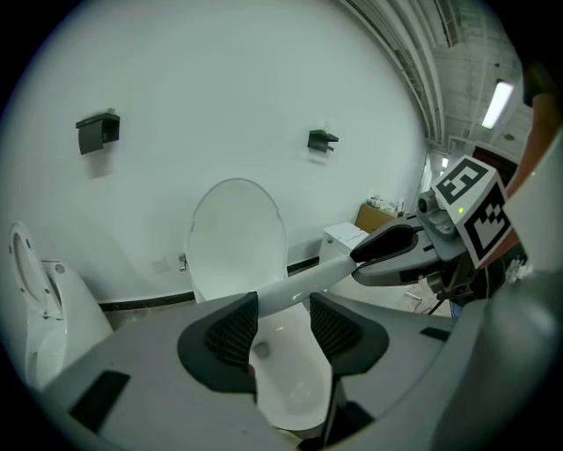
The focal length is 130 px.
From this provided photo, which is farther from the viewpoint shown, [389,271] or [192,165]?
[192,165]

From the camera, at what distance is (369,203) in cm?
134.0

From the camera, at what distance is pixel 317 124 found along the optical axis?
692 millimetres

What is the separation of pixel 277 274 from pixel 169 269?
0.64m

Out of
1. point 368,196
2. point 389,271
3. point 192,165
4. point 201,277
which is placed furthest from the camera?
point 368,196

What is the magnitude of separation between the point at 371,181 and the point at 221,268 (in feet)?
5.11

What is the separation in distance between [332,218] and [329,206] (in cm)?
15.3

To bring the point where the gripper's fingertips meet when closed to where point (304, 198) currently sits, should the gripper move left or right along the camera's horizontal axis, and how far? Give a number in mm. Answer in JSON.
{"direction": "right", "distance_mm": 135}

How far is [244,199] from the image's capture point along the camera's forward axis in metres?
0.40

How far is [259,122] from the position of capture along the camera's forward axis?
1.798 feet

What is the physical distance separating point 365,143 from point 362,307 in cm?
138.6

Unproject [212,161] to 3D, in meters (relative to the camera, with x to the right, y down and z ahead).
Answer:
(-0.327, -0.298, 0.531)

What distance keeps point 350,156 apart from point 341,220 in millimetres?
597

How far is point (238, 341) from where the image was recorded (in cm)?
6.4

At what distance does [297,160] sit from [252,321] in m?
0.82

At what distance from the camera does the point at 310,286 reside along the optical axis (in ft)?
0.37

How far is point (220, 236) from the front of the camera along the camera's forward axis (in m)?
0.39

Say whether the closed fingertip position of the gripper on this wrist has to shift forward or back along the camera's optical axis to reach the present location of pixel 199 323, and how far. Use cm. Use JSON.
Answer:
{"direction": "back", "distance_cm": 6.2}

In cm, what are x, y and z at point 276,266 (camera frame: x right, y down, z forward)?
(-3.0, 15.9, 52.2)

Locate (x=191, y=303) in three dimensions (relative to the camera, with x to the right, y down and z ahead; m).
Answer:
(-0.638, 0.528, 0.735)

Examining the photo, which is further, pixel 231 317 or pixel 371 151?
pixel 371 151

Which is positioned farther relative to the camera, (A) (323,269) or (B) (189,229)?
(B) (189,229)

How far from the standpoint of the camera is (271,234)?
482 mm

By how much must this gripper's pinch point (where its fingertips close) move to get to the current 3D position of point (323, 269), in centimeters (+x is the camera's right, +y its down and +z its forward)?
(3.1, -1.0, 1.8)

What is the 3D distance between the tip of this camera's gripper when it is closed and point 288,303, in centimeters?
1.4

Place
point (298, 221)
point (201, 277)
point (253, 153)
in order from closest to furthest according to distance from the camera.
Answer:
point (201, 277), point (253, 153), point (298, 221)

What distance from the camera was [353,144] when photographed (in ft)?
2.97
